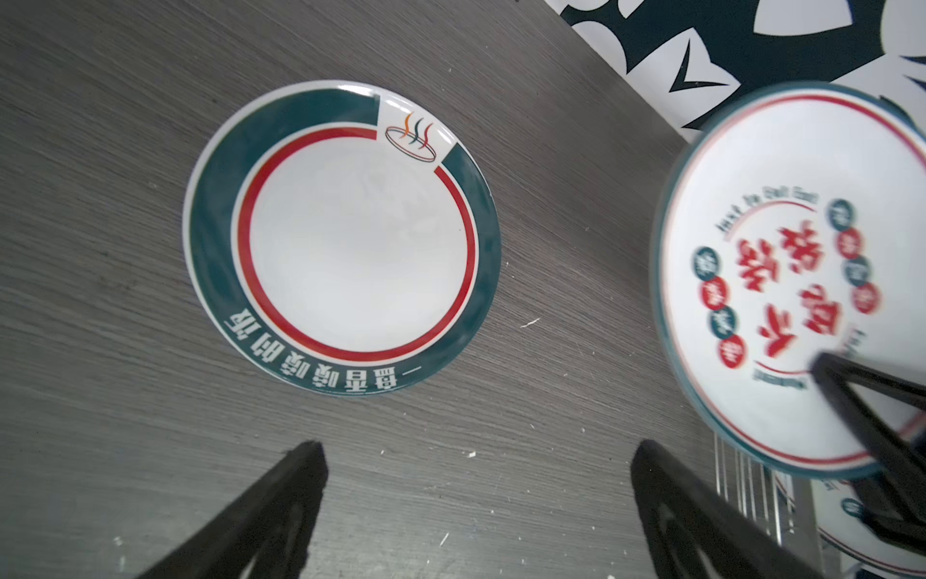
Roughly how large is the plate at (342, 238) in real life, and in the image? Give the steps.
Physical span ≈ 19.4 cm
Edges: (334, 394), (350, 82)
Apparent span = √((350 - 334)² + (394 - 82)²) = 312 px
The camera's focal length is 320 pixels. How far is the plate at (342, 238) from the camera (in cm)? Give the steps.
Distance = focal length · physical span / apparent span = 320 · 19.4 / 312 = 19.9 cm
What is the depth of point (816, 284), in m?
0.206
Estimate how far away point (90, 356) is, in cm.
17.4
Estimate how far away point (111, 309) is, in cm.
18.0
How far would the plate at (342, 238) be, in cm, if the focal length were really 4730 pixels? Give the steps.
Distance = focal length · physical span / apparent span = 4730 · 19.4 / 312 = 294.1 cm
